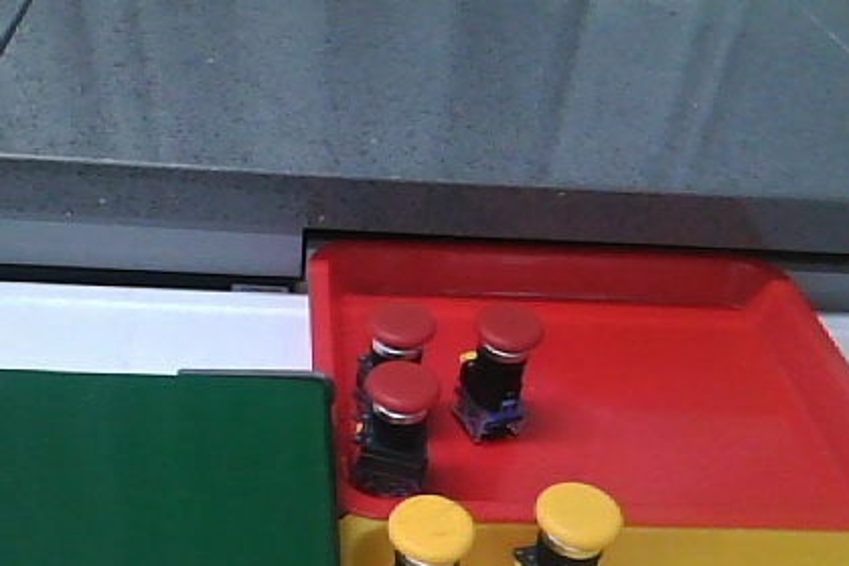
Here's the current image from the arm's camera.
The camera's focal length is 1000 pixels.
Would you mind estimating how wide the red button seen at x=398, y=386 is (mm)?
Probably around 36 millimeters.
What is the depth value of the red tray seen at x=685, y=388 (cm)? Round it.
Its depth is about 62 centimeters.
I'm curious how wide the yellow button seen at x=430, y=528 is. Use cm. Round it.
I'd say 4 centimeters.
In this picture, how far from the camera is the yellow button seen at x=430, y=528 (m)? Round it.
Approximately 0.43 meters.
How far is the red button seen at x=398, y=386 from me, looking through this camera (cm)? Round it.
Roughly 50 centimeters.
